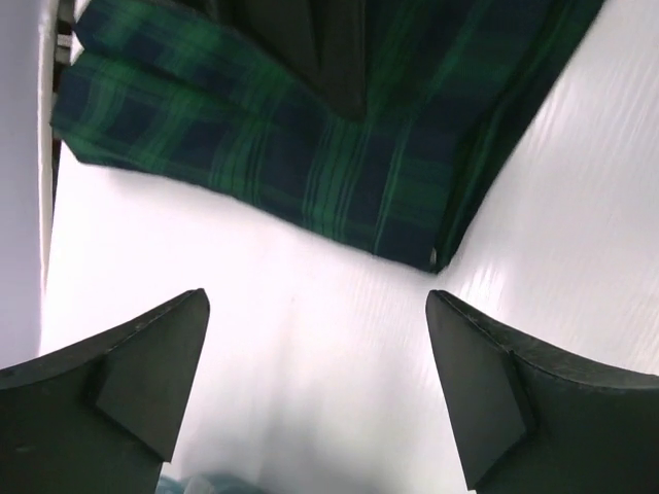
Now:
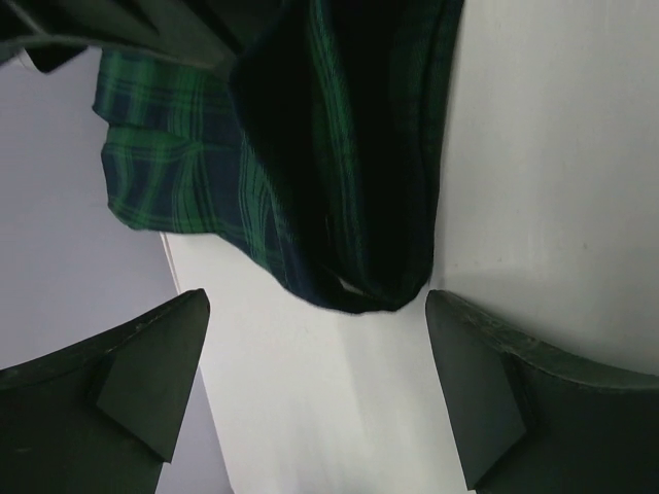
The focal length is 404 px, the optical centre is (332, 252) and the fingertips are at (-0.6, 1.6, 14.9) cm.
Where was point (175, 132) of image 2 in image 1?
[241, 103]
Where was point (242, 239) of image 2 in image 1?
[296, 208]
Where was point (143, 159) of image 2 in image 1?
[146, 102]
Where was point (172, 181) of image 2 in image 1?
[217, 141]
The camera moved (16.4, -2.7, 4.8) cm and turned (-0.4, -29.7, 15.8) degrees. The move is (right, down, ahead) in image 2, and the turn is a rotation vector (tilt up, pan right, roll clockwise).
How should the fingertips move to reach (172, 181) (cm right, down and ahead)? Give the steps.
Match in image 1: (217, 141)
Lens distortion: small
Without the rotation = (217, 141) rotated by (0.4, 29.7, -15.8) degrees = (403, 147)
Shift in x = 403 - 172 = 231 px
Pixels from centre = 403 - 332 = 71 px
Depth = (focal length * move right - pixels from centre * move ahead) / shift = (404 * 16.4 - 71 * 4.8) / 231 = (6625.6 - 340.8) / 231 = 6284.8 / 231 = 27.2 cm
Right of the camera = (x - centre x) * depth / focal length = (172 - 332) * 27.2 / 404 = -10.8 cm
Down from the camera = (y - centre y) * depth / focal length = (181 - 252) * 27.2 / 404 = -4.8 cm
Offset = (right, down, depth) - fingertips = (-10.8, -4.8, 27.2) - (-0.6, 1.6, 14.9) = (-10.2, -6.4, 12.3) cm
Would closing now pinch that exact spot? no
